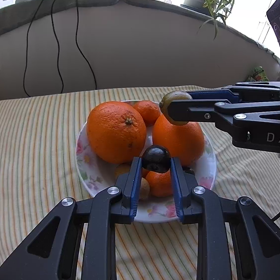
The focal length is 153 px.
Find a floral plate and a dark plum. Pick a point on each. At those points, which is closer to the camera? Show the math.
Floral plate: pixel (84, 155), depth ≈ 15.3 cm
Dark plum: pixel (156, 161), depth ≈ 11.3 cm
Compare the depths: 11.3 < 15.3
Answer: dark plum
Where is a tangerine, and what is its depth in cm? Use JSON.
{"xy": [147, 112], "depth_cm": 19.6}
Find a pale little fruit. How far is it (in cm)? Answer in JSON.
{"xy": [144, 189], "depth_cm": 13.5}
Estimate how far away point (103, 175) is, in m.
0.15
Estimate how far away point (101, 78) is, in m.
0.44
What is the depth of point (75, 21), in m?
0.27
